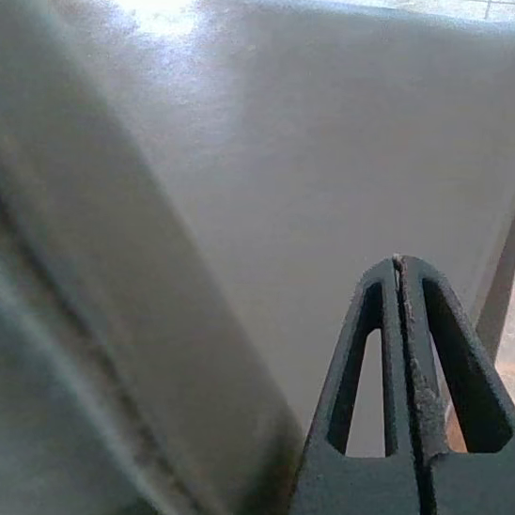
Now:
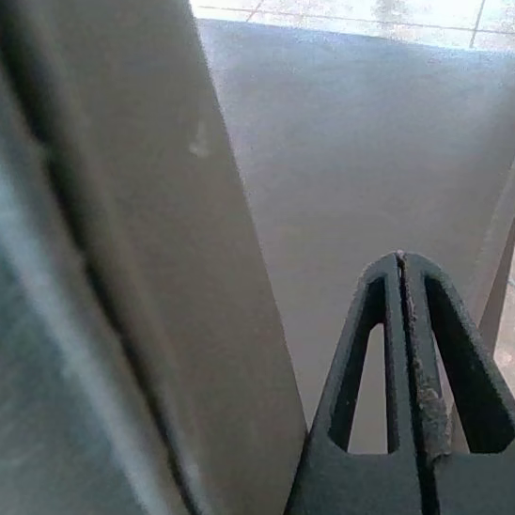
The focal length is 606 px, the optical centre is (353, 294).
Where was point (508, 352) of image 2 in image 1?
out of view
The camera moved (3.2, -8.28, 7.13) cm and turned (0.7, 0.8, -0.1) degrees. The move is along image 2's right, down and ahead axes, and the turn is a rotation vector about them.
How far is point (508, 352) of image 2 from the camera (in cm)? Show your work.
Same point in image 1: out of view, so can't triangulate
Depth: about 91.3 cm
